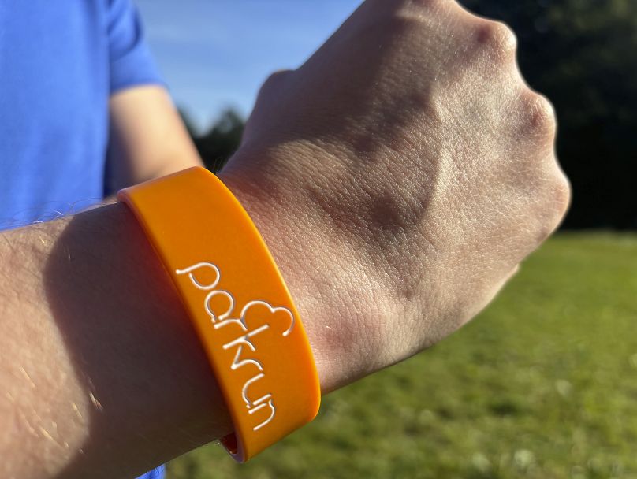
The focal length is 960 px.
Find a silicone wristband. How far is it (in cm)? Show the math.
Pixel: (231, 304)
Edge pixels: (174, 174), (290, 432)
Size in pixels = sqrt((290 - 174)**2 + (432 - 174)**2) = 283 px
True size ~ 6.8 cm
Depth = focal length * true size / size in pixels = 960 * 6.8 / 283 = 23.1 cm
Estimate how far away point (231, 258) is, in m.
0.230
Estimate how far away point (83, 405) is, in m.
0.218
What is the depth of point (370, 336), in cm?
24.9
